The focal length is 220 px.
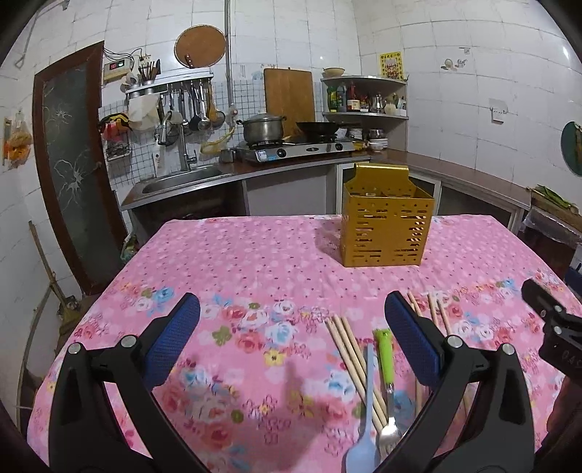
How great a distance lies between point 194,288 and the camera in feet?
1.10

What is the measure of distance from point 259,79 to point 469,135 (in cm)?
161.2

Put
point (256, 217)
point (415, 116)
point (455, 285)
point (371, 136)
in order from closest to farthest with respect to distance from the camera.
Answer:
point (455, 285)
point (256, 217)
point (415, 116)
point (371, 136)

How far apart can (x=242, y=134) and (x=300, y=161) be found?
0.58 meters

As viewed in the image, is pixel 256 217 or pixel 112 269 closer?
pixel 256 217

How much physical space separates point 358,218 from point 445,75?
5.751 ft

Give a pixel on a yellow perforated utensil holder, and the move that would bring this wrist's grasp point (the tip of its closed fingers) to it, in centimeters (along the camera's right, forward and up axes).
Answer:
(386,226), offset (15.6, 21.1, 4.4)

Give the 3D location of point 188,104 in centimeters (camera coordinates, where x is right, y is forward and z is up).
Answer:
(-66.7, 118.4, 83.3)

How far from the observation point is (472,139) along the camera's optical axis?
44.41 inches

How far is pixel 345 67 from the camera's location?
1660 mm

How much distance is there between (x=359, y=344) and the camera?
0.24m

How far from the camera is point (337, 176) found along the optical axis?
134.0 centimetres

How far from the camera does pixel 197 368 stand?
0.21 metres

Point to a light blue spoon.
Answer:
(362, 456)

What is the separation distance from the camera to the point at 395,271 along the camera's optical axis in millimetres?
357

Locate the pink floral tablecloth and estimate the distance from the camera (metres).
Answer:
[255,262], 0.399 metres

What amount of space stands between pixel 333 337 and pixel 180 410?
0.20m

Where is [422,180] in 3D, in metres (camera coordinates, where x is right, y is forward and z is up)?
(0.763, 1.116, 0.297)

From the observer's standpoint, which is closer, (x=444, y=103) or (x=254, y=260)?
(x=254, y=260)

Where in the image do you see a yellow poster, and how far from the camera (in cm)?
[392,64], 143.9 cm

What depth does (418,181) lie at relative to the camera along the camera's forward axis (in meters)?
1.15

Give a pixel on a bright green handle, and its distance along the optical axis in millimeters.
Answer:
(386, 375), 190 millimeters
